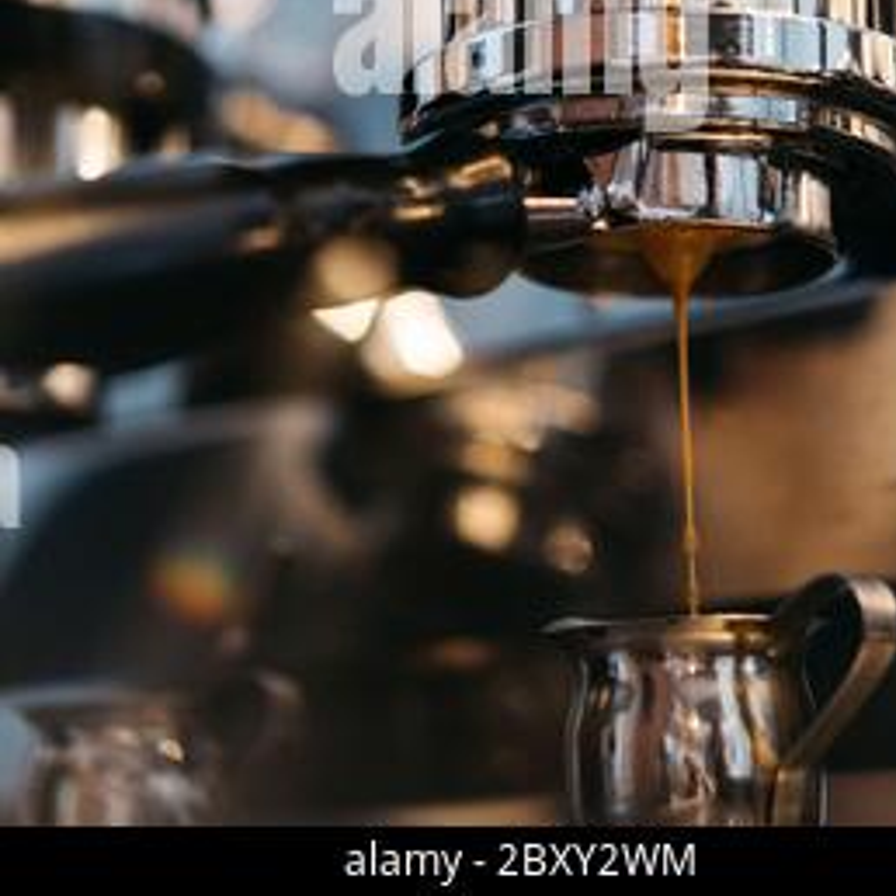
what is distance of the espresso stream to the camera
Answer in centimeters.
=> 59.9
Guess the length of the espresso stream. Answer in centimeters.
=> 6.2
